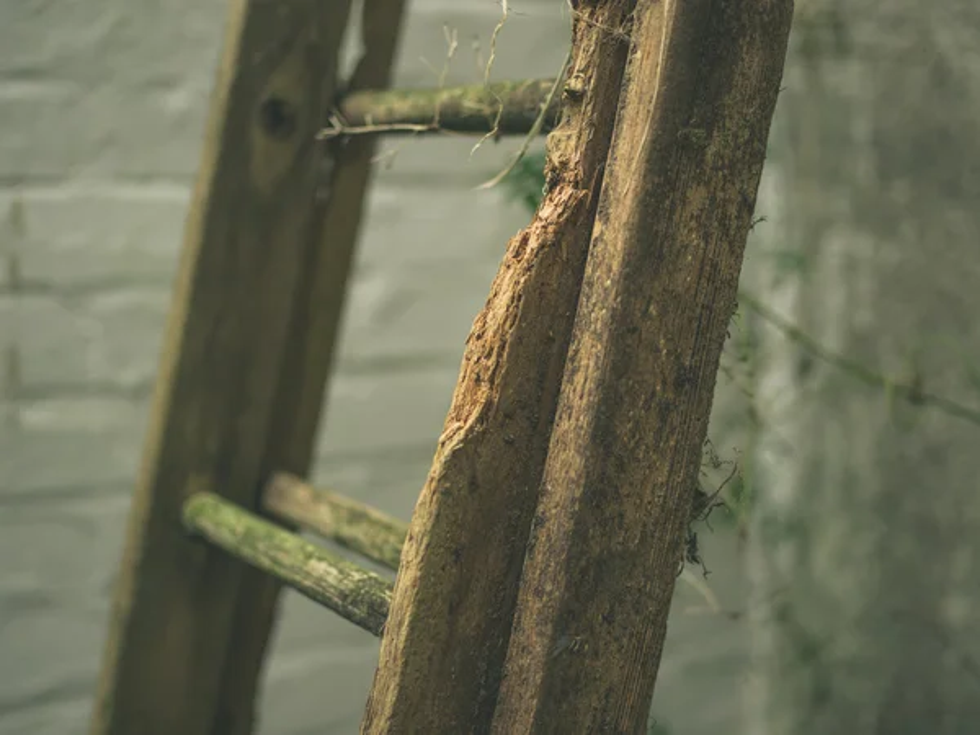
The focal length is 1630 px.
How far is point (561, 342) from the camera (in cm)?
114.2
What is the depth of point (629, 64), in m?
1.112
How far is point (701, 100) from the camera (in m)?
1.095
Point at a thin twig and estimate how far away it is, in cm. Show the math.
Pixel: (533, 128)
Opposite edges: (489, 188), (570, 49)
Size in the image = √((570 − 489)² + (188 − 49)²) = 161 px
Physical size ≈ 13.0 cm
Distance = focal length × physical size / size in the image = 1630 × 13.0 / 161 = 131.6 cm
